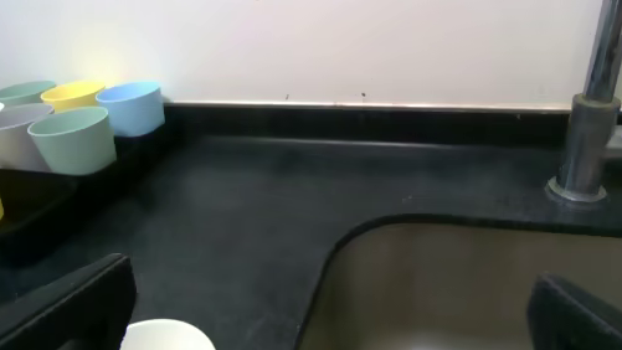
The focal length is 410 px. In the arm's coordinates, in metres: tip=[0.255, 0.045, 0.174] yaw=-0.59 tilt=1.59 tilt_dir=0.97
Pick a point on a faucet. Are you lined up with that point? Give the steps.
Faucet: pixel (615, 16)
Going straight down, the gripper lands: below the image
Gap right in the image ~ 0.223 m
Gap up in the image ~ 0.264 m
Image right, in the arm's axes = (cos(yaw), sin(yaw)) = (cos(-0.59), sin(-0.59)) = (0.831, -0.556)
Image up, in the arm's axes = (-sin(yaw), cos(yaw)) = (0.556, 0.831)
Move = gap right * image right + gap up * image up = 0.223 * (0.831, -0.556) + 0.264 * (0.556, 0.831) = (0.332, 0.095) m
New position = tip + move = (0.255, 0.045) + (0.332, 0.095) = (0.587, 0.140) m
Length of the move = sqrt(0.332**2 + 0.095**2) = 0.345 m
Lined up (within 0.02 m)? 0.345 >= 0.02, so no
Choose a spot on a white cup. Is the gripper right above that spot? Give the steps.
White cup: pixel (169, 343)
Going straight down, the gripper lands: below the image
Gap right in the image ~ -0.121 m
Gap up in the image ~ 0.101 m
Image right, in the arm's axes = (cos(yaw), sin(yaw)) = (cos(-0.59), sin(-0.59)) = (0.831, -0.556)
Image up, in the arm's axes = (-sin(yaw), cos(yaw)) = (0.556, 0.831)
Move = gap right * image right + gap up * image up = -0.121 * (0.831, -0.556) + 0.101 * (0.556, 0.831) = (-0.044, 0.151) m
New position = tip + move = (0.255, 0.045) + (-0.044, 0.151) = (0.211, 0.196) m
Length of the move = sqrt((-0.044)**2 + 0.151**2) = 0.157 m
Lined up (within 0.02 m)? 0.157 >= 0.02, so no
